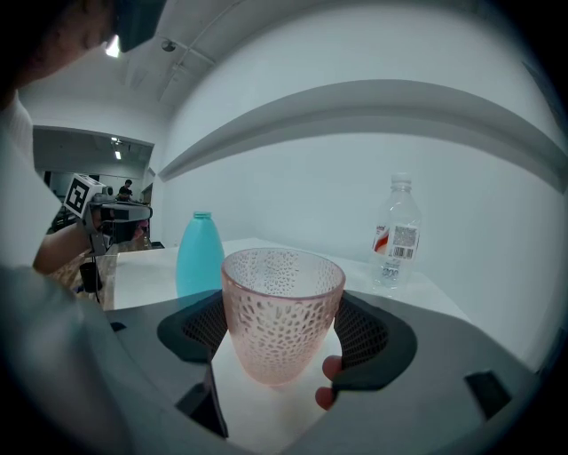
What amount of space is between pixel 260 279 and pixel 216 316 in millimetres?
43

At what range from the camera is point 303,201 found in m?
0.65

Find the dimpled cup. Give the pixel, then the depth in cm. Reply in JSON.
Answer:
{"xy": [282, 307], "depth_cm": 5.0}

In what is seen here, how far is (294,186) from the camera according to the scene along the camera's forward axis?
67.8 cm

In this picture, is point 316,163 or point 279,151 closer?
point 316,163

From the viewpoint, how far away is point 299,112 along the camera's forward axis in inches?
24.32

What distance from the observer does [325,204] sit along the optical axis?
0.59 meters

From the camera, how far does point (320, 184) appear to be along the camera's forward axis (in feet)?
1.98

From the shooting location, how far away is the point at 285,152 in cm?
70.3

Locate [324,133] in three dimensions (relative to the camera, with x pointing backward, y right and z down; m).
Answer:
(-0.580, 0.211, -0.459)

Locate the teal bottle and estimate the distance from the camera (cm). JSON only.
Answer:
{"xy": [201, 253], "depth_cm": 15.8}

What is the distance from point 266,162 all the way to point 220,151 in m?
0.61

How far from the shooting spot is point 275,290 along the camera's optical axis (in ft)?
0.34

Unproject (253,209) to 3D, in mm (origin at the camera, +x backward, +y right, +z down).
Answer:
(-838, -186, -100)

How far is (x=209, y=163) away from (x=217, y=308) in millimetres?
1458

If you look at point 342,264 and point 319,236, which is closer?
point 342,264

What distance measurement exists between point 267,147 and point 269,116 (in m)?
0.20

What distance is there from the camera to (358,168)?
1.667ft

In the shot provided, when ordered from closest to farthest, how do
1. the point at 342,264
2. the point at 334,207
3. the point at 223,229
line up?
1. the point at 342,264
2. the point at 334,207
3. the point at 223,229
